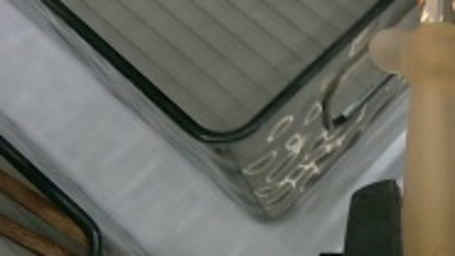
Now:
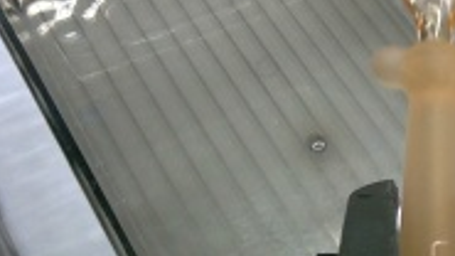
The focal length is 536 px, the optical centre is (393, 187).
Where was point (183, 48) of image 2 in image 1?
out of view
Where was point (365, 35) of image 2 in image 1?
out of view
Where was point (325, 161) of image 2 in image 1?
out of view
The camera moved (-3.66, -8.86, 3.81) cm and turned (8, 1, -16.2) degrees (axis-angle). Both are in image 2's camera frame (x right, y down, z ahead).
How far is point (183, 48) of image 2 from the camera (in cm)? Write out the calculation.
In image 1: out of view, so can't triangulate
Estimated depth ≈ 22.6 cm
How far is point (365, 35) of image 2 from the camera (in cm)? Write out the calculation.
In image 1: out of view, so can't triangulate
Estimated depth ≈ 24.7 cm
